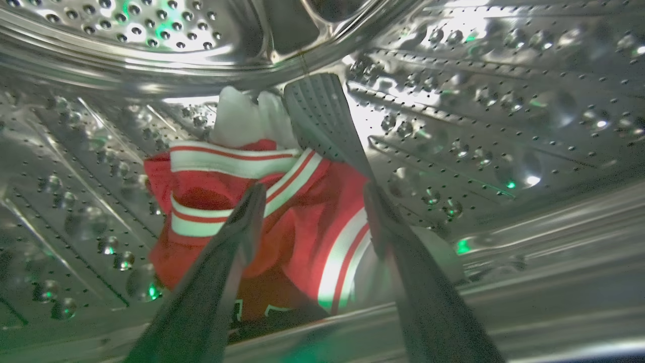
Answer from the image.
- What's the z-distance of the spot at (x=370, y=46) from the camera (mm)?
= 291
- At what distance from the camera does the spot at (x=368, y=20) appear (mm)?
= 284
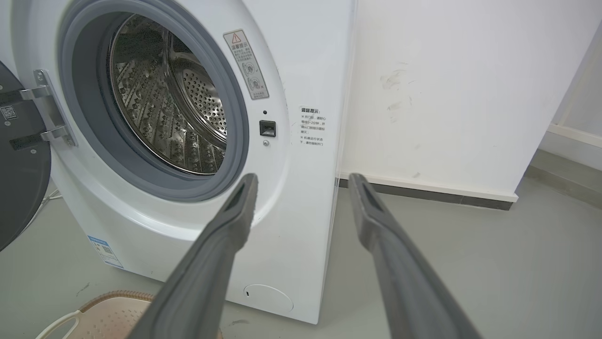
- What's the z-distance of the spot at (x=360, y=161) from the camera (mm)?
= 949
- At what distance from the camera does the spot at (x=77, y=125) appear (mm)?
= 412
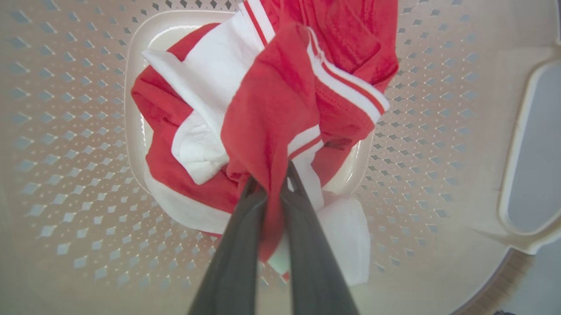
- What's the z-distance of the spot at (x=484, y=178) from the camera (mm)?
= 151
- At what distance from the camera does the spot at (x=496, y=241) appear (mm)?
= 137
